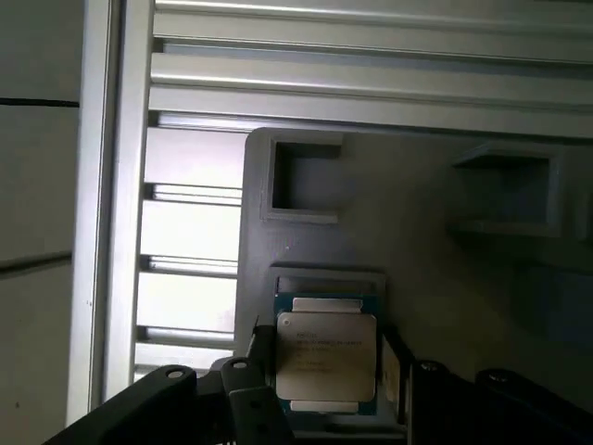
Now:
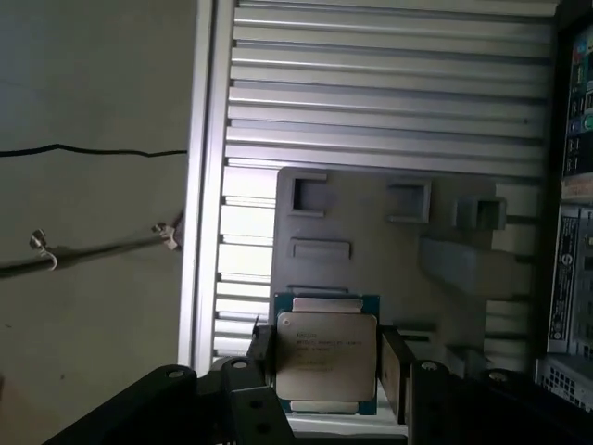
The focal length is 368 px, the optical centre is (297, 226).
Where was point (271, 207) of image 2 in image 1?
[235, 203]
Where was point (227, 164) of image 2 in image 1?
[154, 124]
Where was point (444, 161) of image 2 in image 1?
[557, 119]
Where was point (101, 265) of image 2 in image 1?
[62, 274]
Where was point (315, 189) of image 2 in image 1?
[317, 169]
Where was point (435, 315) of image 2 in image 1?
hidden
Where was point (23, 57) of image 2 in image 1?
out of view
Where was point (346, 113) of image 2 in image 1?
[375, 29]
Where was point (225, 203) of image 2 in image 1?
[151, 197]
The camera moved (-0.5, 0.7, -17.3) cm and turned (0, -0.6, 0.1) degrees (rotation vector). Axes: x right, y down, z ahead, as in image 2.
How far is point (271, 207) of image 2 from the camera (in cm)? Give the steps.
Match in image 1: (235, 203)
Lens distortion: small
With the camera's turn undone = (235, 203) rotated by (0, 0.6, -0.1) degrees = (239, 203)
Shift in x = 239 − 271 = -32 px
Pixels from centre = 239 − 297 = -58 px
Depth = (focal length × move right − pixels from centre × move ahead) / shift = (368 × (-0.5) − (-58) × (-17.3)) / (-32) = (-184 − 1003.4) / (-32) = -1187.4 / (-32) = 37.1 cm
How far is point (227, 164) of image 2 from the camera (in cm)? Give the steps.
Match in image 1: (154, 124)
Lens distortion: small
With the camera's turn undone = (154, 124) rotated by (0, 0.6, -0.1) degrees = (158, 125)
Shift in x = 158 − 227 = -69 px
Pixels from centre = 158 − 297 = -139 px
Depth = (focal length × move right − pixels from centre × move ahead) / shift = (368 × (-0.5) − (-139) × (-17.3)) / (-69) = (-184 − 2404.7) / (-69) = -2588.7 / (-69) = 37.5 cm
